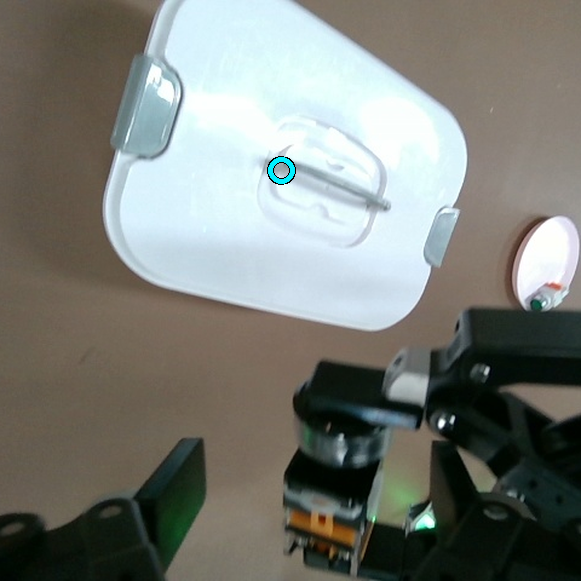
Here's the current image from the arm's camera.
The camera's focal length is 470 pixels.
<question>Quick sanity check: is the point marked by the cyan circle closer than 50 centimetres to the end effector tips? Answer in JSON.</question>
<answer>{"answer": true}</answer>
